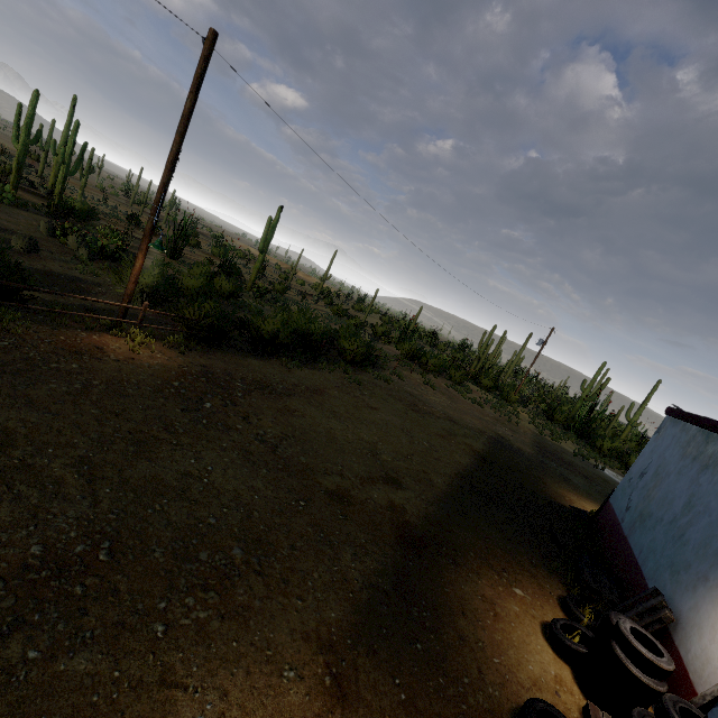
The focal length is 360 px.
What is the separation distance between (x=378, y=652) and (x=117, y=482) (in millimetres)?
3846

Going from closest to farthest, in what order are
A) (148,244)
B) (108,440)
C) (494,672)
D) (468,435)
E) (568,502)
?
(494,672)
(108,440)
(148,244)
(568,502)
(468,435)

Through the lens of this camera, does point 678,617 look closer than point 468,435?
Yes

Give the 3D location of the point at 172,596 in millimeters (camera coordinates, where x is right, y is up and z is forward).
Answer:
(-1910, -2426, 3670)

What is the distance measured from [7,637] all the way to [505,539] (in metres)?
8.04

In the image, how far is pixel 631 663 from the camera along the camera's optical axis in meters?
4.69

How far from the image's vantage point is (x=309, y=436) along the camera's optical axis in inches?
330

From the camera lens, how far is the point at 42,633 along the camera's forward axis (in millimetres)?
2951

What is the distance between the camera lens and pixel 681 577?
614cm

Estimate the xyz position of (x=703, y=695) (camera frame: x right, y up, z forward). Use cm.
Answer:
(405, -394, 421)

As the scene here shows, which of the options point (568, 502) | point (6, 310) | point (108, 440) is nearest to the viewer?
point (108, 440)

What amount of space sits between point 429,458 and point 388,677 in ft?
22.3

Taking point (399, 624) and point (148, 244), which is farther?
point (148, 244)

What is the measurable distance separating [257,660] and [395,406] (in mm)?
11241

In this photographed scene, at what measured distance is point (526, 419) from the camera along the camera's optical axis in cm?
3091

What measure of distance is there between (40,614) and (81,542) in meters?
0.75

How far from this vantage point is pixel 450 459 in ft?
36.3

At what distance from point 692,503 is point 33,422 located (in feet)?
37.8

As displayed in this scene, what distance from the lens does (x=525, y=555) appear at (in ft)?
24.9

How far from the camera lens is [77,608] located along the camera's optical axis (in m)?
3.22

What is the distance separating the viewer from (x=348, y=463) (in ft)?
26.0

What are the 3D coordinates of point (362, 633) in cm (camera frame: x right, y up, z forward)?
(5, -325, 425)
